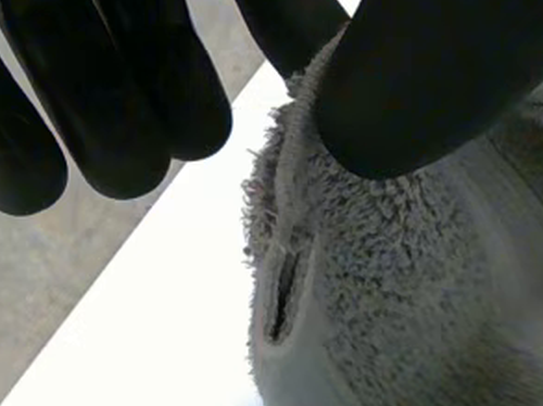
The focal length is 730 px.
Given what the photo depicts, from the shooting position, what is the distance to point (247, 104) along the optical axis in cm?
60.7

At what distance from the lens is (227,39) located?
615 millimetres

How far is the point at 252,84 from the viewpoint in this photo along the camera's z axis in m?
0.625

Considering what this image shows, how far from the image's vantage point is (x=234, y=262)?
18.55 inches

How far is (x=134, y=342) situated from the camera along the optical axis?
49.6 centimetres

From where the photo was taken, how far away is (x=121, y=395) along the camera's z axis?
466 millimetres

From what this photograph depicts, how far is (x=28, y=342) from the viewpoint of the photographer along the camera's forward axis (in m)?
0.585

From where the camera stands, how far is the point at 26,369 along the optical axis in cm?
58.7

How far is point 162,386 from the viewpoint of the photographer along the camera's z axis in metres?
0.440
